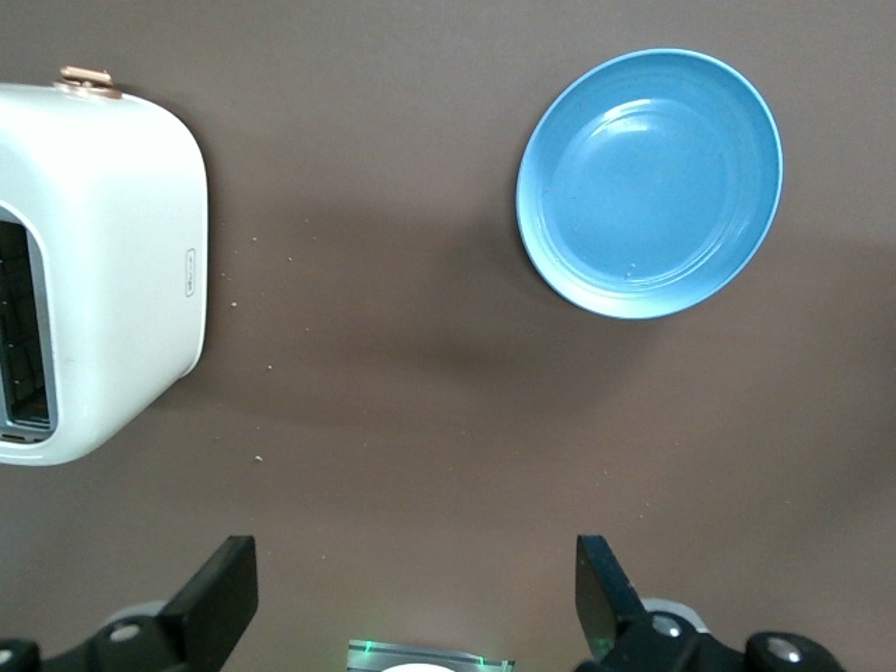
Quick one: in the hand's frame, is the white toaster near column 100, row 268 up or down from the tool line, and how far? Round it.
9 cm up
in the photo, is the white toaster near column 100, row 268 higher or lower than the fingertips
higher
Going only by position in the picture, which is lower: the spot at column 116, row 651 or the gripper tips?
the spot at column 116, row 651
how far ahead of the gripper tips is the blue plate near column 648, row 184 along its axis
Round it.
27 cm
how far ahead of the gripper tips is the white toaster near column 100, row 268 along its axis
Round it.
15 cm
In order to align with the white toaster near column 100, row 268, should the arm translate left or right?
left
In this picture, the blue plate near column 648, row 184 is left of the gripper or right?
right
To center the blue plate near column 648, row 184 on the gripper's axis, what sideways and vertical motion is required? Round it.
16 cm right, 16 cm up
